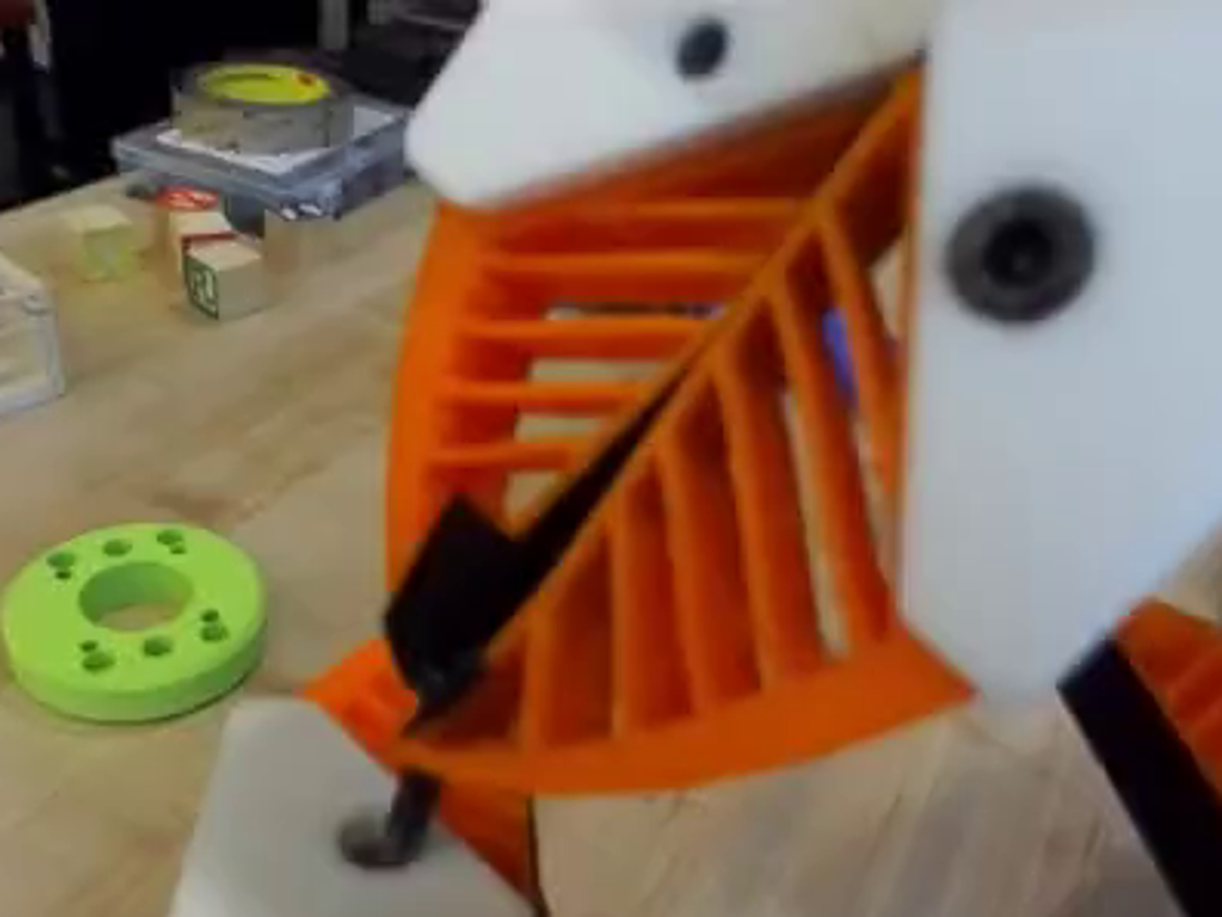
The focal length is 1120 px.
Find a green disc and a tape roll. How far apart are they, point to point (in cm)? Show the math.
Green disc: pixel (130, 610), depth ≈ 40.7 cm
Tape roll: pixel (253, 106), depth ≈ 68.6 cm
Gap across the image ≈ 29.9 cm
Depth gap = 68.6 − 40.7 = 27.9 cm
Straight-line distance = √(gap across the image² + depth gap²) = √(29.9² + 27.9²) = 40.9 cm
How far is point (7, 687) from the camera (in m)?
0.377
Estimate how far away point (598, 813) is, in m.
0.362
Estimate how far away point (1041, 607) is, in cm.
9.9
